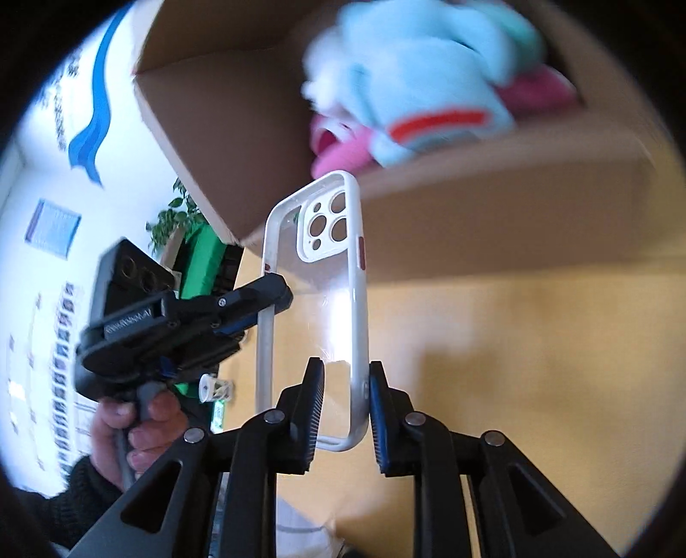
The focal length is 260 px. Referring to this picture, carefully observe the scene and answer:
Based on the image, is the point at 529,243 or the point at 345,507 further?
the point at 345,507

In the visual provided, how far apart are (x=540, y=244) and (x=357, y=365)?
0.635 feet

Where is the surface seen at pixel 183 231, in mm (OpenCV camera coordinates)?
(-972, -397, 1341)

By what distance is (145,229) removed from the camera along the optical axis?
1823 mm

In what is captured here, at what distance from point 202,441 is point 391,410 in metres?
0.064

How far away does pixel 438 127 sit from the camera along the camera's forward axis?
17.6 centimetres

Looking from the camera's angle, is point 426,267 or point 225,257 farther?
point 225,257

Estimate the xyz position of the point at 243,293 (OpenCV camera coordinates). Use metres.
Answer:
(-0.056, -0.003, 0.138)

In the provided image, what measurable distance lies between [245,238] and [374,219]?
20.1 cm

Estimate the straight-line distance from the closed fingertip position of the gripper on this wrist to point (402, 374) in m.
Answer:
0.204

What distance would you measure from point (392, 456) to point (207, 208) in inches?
14.12

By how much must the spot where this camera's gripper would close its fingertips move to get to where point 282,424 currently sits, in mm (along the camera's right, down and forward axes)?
(-21, 4, -53)

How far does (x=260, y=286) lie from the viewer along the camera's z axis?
0.475 ft

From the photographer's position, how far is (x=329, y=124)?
0.309m

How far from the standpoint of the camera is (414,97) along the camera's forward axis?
169mm

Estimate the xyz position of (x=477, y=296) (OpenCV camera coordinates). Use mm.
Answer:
(150, -1, 273)

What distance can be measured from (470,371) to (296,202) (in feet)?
0.784

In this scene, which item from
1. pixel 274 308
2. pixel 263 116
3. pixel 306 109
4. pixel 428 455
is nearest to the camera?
pixel 428 455

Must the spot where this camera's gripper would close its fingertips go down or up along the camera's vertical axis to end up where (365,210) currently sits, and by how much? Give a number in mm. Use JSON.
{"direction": "up", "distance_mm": 111}

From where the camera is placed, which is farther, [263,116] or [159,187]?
[159,187]

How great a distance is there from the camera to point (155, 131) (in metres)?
0.241

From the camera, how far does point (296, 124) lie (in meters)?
0.405

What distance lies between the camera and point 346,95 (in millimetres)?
236

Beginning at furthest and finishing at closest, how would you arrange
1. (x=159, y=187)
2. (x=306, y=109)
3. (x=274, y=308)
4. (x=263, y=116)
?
(x=159, y=187) → (x=306, y=109) → (x=263, y=116) → (x=274, y=308)

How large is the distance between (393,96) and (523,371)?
0.953ft

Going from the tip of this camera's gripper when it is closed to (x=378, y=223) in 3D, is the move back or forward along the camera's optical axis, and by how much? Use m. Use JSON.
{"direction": "forward", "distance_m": 0.098}

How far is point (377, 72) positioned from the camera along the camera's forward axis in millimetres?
185
